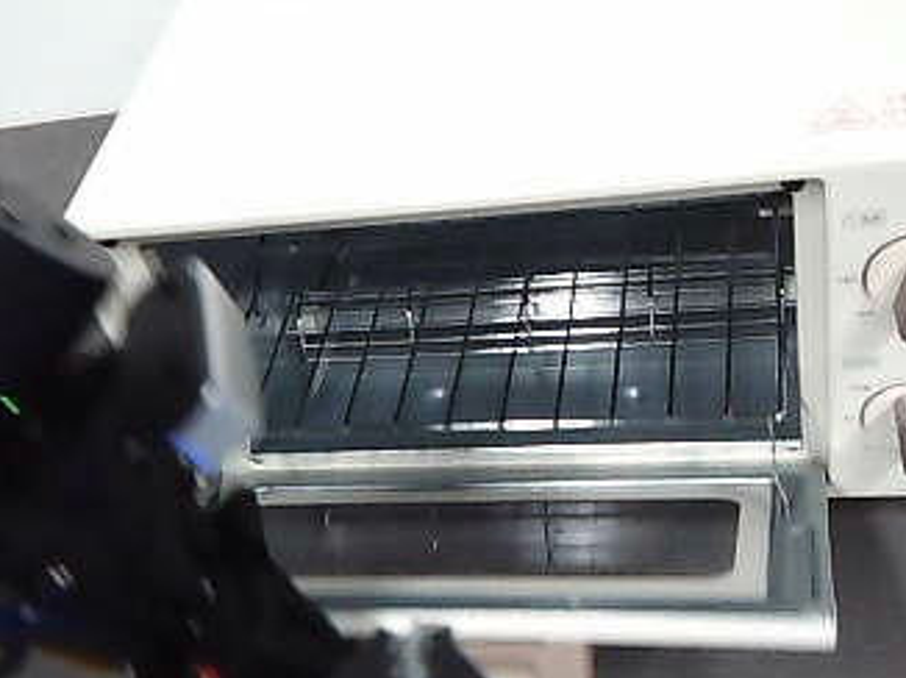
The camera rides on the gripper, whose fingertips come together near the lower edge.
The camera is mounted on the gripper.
Q1. How should I move — left/right, up/down — so the gripper aims at the oven seen at column 562, row 29 in cm?
A1. right: 6.0cm; up: 3.4cm

Q2. Measured only along the gripper's pointing direction, how far away from the fingertips is the oven seen at column 562, row 29 in cm?
A2. 42.2cm

